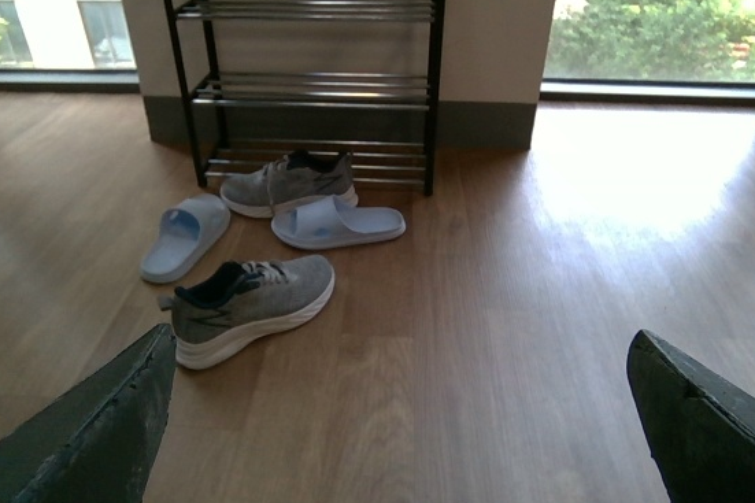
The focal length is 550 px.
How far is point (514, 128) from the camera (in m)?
1.31
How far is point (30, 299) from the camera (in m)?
0.89
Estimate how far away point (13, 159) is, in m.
1.33
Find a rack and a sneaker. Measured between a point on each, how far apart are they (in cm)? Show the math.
Rack: at (240, 154), depth ≈ 136.6 cm
Sneaker: at (250, 300), depth ≈ 75.7 cm
Offset in the image plane ≈ 31.4 cm
Depth offset = 136.6 − 75.7 = 60.9 cm
Distance = √(offset in the image plane² + depth offset²) = √(31.4² + 60.9²) = 68.5 cm
